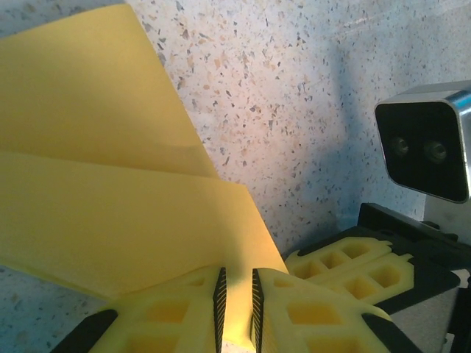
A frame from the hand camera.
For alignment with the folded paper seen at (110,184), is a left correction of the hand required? yes
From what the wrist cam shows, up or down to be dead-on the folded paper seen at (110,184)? up
